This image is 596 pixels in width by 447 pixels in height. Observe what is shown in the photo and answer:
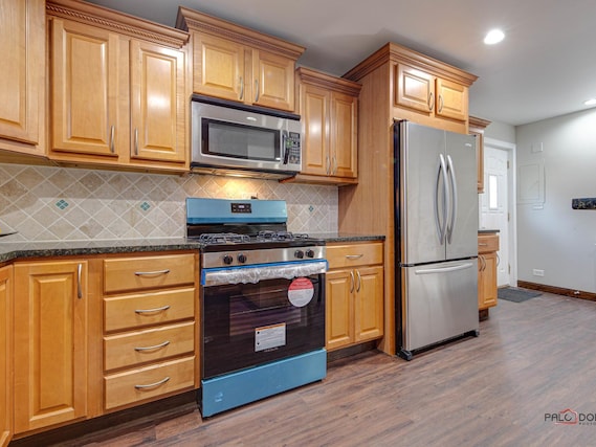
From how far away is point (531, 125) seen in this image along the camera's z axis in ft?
14.9

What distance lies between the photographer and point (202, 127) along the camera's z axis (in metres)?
2.07

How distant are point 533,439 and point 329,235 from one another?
5.87 ft

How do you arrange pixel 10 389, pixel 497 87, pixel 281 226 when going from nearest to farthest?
pixel 10 389
pixel 281 226
pixel 497 87

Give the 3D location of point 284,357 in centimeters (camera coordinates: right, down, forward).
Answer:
(-8, 86, 198)

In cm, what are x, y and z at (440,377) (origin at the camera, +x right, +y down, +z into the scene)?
(100, 108, 211)

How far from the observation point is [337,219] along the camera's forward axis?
10.1 ft

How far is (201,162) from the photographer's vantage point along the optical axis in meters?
2.07

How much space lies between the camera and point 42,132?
1675 mm

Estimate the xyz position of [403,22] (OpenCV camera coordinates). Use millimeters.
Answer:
(774, -1467, 2206)

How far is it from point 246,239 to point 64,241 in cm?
114

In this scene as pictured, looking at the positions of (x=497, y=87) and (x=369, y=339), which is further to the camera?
(x=497, y=87)

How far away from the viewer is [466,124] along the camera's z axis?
2891mm

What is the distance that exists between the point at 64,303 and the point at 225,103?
1503 millimetres

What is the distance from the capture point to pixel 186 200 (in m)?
2.27

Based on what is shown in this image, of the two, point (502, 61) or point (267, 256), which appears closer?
point (267, 256)

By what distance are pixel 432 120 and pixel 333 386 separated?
91.1 inches

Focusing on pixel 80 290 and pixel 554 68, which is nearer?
pixel 80 290

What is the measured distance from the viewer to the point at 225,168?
2173 mm

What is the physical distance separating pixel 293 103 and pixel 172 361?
197cm

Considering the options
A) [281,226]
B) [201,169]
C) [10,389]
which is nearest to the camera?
[10,389]

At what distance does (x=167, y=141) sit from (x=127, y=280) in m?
0.91

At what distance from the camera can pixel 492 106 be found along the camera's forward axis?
3.93 metres
